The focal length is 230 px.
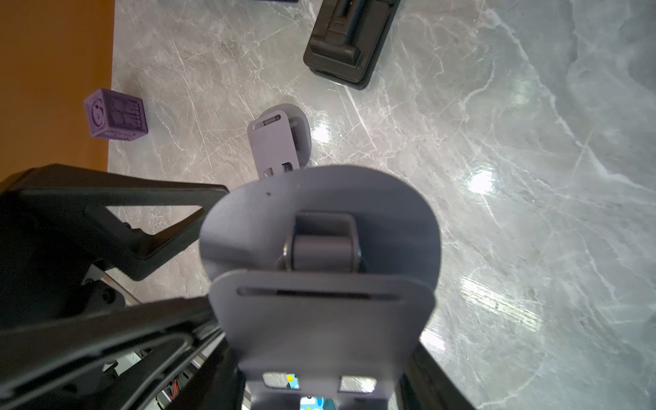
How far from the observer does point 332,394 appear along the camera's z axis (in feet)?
0.278

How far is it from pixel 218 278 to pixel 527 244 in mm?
251

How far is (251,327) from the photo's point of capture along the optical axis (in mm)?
71

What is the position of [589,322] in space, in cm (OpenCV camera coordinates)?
(22.2, 9.4, 19.0)

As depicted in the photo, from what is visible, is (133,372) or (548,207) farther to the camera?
(548,207)

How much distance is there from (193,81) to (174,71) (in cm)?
4.6

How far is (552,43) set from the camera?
0.599 ft

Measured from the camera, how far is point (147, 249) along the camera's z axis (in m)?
0.134

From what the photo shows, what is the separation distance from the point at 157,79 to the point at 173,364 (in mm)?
422

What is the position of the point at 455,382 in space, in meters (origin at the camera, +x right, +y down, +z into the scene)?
(0.139, 0.175, 0.237)

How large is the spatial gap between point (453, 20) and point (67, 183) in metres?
0.292

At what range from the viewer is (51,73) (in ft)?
1.323

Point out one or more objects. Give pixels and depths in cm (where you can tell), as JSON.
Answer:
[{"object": "phone stand", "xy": [319, 284]}, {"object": "folded black stand", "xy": [349, 38], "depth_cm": 21.6}]

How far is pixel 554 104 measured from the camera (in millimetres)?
186

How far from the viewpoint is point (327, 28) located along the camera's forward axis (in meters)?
0.220

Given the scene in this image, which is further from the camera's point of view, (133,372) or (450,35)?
(450,35)

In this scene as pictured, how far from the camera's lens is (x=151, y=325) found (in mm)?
69

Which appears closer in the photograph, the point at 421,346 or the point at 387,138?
the point at 421,346
